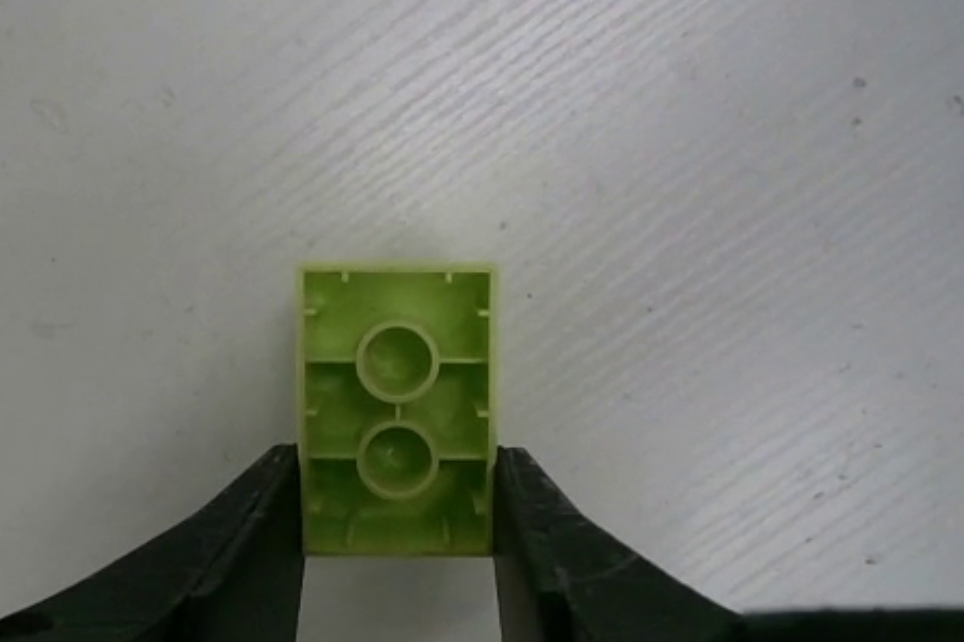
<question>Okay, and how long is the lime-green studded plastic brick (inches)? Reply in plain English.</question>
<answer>The longest measurement of the lime-green studded plastic brick is around 2 inches.</answer>
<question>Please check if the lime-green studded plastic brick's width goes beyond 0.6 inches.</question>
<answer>Yes</answer>
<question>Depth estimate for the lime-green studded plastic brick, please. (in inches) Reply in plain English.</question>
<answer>The lime-green studded plastic brick has a depth from the camera of 5 inches.</answer>
